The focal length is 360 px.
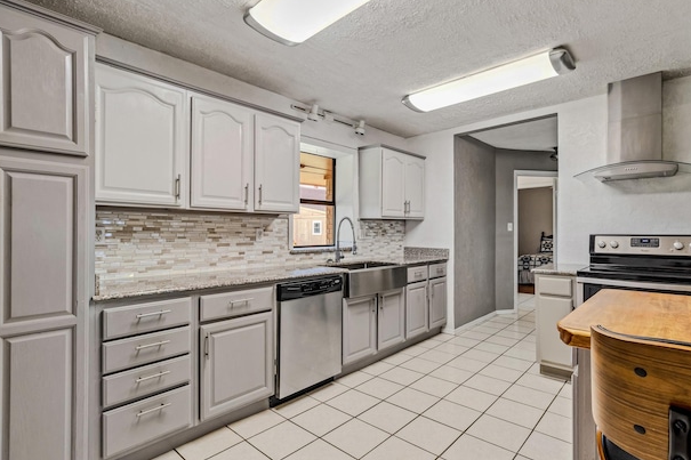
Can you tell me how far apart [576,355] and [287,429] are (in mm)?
1687

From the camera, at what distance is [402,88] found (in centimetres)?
310

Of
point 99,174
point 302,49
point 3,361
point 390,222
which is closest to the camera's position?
point 3,361

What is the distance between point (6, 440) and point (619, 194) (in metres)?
4.40

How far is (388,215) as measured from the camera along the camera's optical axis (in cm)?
402

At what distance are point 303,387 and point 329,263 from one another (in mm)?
1263

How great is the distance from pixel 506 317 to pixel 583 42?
12.3 ft

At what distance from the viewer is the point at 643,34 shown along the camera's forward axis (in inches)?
88.0

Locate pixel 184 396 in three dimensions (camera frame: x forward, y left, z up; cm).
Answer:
(204, 91, -95)

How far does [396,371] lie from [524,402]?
3.37 feet

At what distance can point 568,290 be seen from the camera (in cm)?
298

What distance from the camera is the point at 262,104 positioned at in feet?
10.3

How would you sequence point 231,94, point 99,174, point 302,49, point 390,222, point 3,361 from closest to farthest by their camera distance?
point 3,361 → point 99,174 → point 302,49 → point 231,94 → point 390,222

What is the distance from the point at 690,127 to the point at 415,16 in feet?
8.53

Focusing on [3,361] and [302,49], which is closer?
[3,361]

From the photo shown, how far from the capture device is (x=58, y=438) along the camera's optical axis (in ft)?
5.36

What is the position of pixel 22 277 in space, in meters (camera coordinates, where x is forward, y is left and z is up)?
(1.56, 1.40, -0.21)

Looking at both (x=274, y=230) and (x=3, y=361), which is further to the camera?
(x=274, y=230)

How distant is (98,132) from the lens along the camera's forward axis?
1994 millimetres

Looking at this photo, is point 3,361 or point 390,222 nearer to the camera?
point 3,361

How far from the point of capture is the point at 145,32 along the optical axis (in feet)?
7.46

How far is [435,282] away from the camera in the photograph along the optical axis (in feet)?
13.4

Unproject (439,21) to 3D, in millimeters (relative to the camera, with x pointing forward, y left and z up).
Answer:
(2101, -559, 1244)
